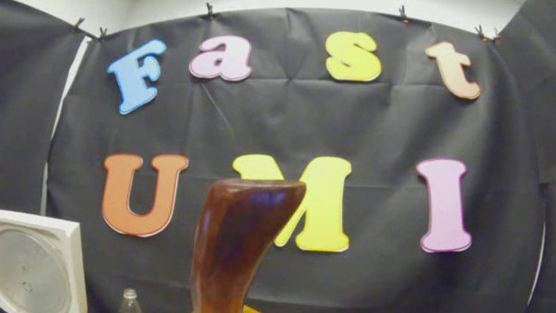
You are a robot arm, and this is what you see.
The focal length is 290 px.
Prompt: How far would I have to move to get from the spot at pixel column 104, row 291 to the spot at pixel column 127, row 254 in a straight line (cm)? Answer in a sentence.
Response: The straight-line distance between the spot at pixel column 104, row 291 and the spot at pixel column 127, row 254 is 18.1 cm.

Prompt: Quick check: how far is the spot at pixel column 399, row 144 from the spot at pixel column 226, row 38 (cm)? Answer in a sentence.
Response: The estimated distance from the spot at pixel column 226, row 38 to the spot at pixel column 399, row 144 is 73.4 cm.

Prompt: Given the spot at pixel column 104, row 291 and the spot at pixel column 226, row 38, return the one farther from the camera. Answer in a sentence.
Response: For the spot at pixel column 104, row 291 versus the spot at pixel column 226, row 38, the deeper object is the spot at pixel column 226, row 38.

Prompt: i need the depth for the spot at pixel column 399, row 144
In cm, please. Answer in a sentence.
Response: The distance between the lens and the spot at pixel column 399, row 144 is 79.1 cm.

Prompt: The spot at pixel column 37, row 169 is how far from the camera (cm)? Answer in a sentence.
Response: The spot at pixel column 37, row 169 sits 73.5 cm from the camera.

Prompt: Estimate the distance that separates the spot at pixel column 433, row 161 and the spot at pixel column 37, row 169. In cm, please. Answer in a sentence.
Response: The spot at pixel column 433, row 161 and the spot at pixel column 37, row 169 are 133.4 cm apart.

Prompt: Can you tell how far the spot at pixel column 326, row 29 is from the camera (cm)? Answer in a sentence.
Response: The camera sees the spot at pixel column 326, row 29 at a depth of 95.1 cm.

